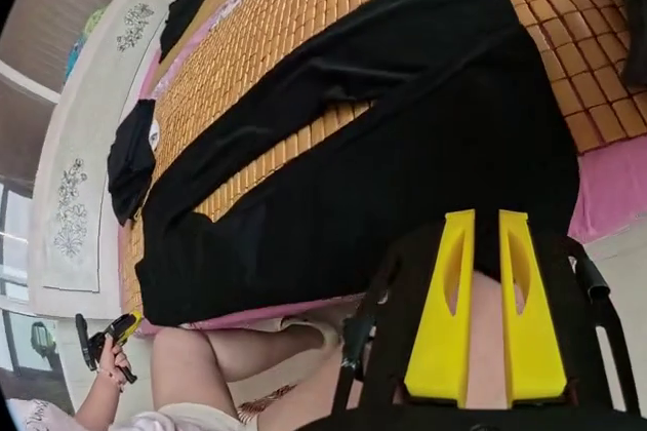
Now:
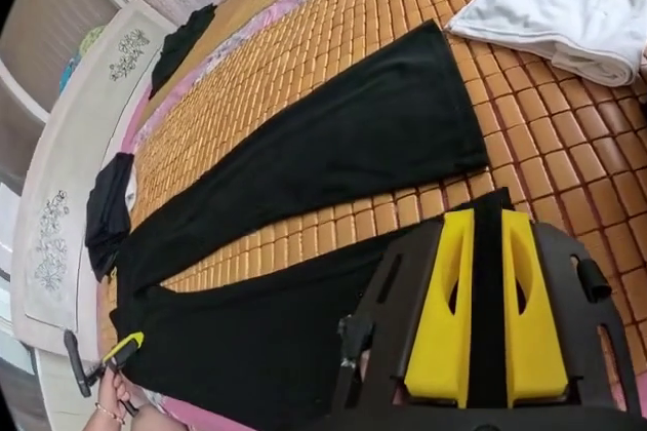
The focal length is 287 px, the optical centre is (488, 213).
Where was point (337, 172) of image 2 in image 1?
[367, 36]
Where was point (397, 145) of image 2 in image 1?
[415, 10]
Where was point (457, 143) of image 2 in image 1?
[463, 2]
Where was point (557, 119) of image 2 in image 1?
out of view
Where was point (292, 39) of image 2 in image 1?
out of view
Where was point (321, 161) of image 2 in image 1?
[352, 33]
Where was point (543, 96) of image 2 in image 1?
out of view
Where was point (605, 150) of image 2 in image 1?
out of view
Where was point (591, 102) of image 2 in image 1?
out of view
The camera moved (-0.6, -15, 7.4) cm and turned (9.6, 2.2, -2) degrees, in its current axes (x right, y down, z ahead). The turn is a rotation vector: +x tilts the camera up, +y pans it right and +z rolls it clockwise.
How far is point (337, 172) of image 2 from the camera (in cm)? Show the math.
In image 1: (367, 36)
Lens distortion: too large to triangulate
Depth ≈ 29.9 cm
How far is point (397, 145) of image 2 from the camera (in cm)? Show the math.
In image 1: (415, 10)
Lens distortion: too large to triangulate
Depth ≈ 29.6 cm
